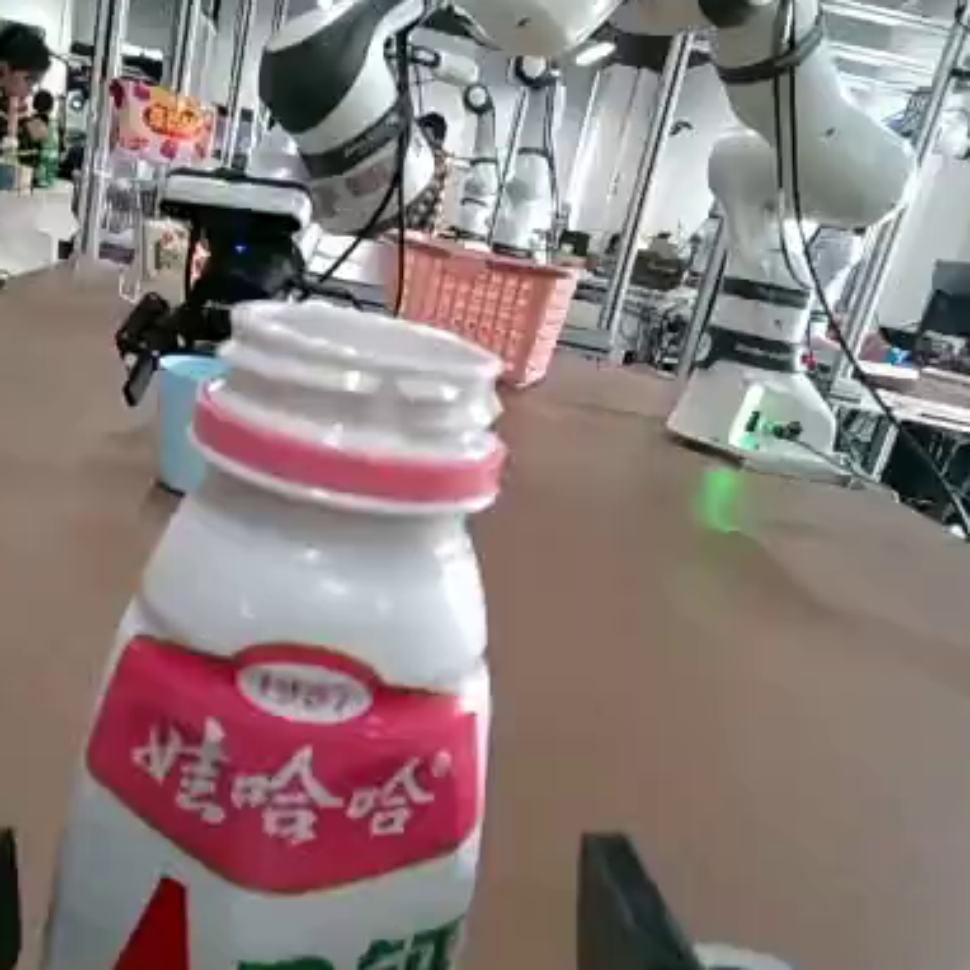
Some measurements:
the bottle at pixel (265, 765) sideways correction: 0.2 cm to the left.
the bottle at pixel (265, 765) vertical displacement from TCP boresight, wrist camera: 2.8 cm up.
